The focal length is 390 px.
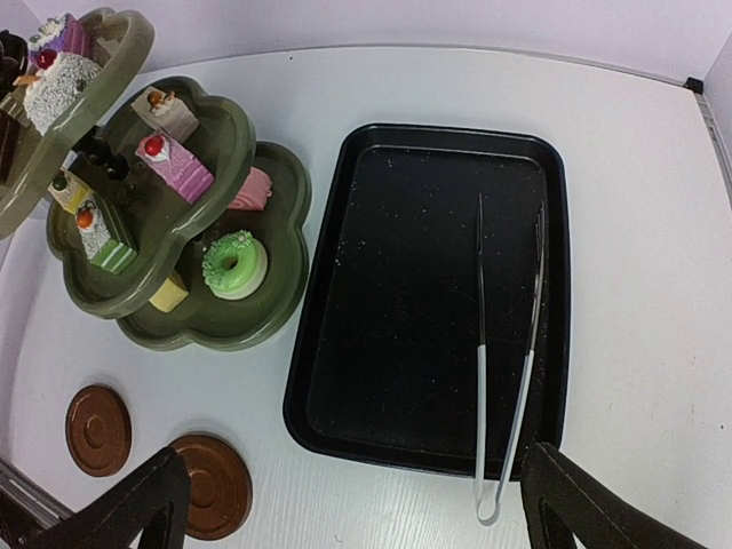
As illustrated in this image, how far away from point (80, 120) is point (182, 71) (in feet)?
1.671

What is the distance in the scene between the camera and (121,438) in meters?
0.353

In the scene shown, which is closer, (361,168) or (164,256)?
(164,256)

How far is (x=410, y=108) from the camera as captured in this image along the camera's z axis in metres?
0.451

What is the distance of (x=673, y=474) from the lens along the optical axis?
0.258m

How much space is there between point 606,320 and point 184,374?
0.429 meters

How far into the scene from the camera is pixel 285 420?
32.3cm

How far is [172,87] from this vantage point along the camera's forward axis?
32.4cm

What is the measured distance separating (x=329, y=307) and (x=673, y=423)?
0.363 m

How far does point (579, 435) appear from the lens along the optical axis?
29.5cm

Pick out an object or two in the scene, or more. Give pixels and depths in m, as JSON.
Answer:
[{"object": "pink slice", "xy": [175, 166], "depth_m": 0.256}, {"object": "green doughnut", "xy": [235, 263], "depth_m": 0.394}, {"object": "black tray", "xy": [400, 297], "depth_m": 0.369}]

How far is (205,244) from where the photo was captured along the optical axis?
42.1cm

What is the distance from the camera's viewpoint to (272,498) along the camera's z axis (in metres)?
0.321

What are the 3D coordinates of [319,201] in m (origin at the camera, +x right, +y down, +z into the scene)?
(-0.042, -0.080, 0.423)

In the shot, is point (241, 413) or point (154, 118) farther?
point (241, 413)

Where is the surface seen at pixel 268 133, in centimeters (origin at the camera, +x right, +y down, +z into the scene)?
(-11.5, -18.2, 47.4)

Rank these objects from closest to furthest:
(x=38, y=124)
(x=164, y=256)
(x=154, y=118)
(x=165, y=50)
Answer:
(x=38, y=124) → (x=164, y=256) → (x=154, y=118) → (x=165, y=50)

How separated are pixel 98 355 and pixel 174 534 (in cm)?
42.5
